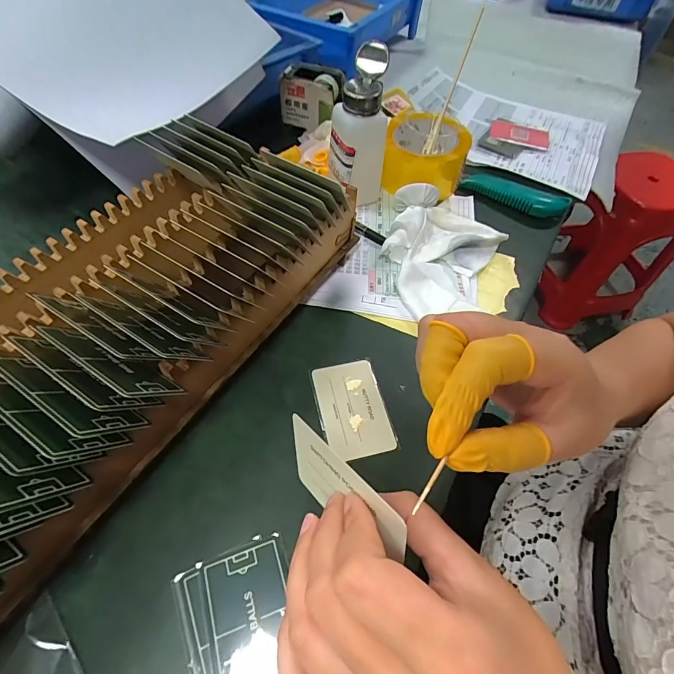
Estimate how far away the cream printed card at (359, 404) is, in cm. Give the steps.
Edges: (341, 364), (364, 457)
Real span ≈ 8.2 cm
Span in pixels = √((364 − 341)² + (457 − 364)²) = 96 px
Focal length ≈ 370 px
Distance = focal length × real span / span in pixels = 370 × 8.2 / 96 = 31.6 cm
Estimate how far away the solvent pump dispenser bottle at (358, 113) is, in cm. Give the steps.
Edges: (368, 41), (359, 206)
Real span ≈ 18.0 cm
Span in pixels = √((368 − 359)² + (206 − 41)²) = 165 px
Distance = focal length × real span / span in pixels = 370 × 18.0 / 165 = 40.4 cm
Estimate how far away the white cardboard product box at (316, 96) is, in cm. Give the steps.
Edges: (309, 63), (309, 131)
Real span ≈ 9.2 cm
Span in pixels = 131 − 63 = 68 px
Distance = focal length × real span / span in pixels = 370 × 9.2 / 68 = 50.1 cm
